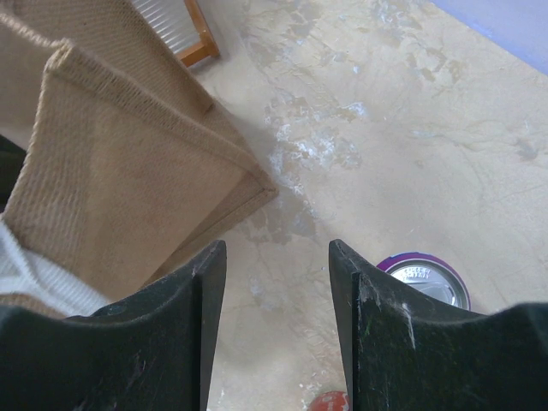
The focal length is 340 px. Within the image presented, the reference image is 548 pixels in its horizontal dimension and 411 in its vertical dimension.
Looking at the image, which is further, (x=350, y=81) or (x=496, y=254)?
(x=350, y=81)

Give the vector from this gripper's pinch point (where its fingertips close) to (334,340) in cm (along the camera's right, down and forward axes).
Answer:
(5.2, 10.6, 16.4)

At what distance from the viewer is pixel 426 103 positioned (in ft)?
1.115

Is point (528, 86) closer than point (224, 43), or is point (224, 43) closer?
point (528, 86)

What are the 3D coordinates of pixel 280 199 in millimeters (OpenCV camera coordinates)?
(1, -12, 355)

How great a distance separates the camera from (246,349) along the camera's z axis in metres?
0.330

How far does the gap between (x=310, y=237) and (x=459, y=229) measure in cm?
13.9

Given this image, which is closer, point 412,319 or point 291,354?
point 412,319

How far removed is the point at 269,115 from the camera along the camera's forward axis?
0.378m

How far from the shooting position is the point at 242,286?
0.344 m

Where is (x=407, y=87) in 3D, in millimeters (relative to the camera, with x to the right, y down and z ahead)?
(133, -127, 348)

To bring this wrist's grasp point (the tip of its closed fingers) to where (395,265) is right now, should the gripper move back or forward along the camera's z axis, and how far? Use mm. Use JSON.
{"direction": "forward", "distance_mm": 61}

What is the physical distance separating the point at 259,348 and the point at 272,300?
0.048m

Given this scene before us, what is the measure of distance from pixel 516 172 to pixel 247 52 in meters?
0.315

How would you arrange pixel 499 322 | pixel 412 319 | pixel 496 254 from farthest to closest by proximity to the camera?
pixel 496 254 → pixel 412 319 → pixel 499 322

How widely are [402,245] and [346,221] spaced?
0.187 feet

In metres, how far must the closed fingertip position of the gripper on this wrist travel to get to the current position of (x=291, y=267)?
0.193

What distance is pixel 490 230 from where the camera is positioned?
0.303 m

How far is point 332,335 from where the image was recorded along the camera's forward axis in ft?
1.034

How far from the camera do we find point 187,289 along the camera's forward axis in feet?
0.298

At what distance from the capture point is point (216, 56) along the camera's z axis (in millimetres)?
402

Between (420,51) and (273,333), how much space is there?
1.077 ft

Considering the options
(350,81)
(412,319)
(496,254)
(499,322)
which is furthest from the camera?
(350,81)

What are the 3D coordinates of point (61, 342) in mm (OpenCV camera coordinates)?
(-27, 17, 42)

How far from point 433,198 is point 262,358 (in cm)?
22.6

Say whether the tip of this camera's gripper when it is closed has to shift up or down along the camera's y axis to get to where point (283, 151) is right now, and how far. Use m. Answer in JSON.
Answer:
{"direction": "up", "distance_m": 0.080}

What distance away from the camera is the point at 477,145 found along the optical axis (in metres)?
0.320
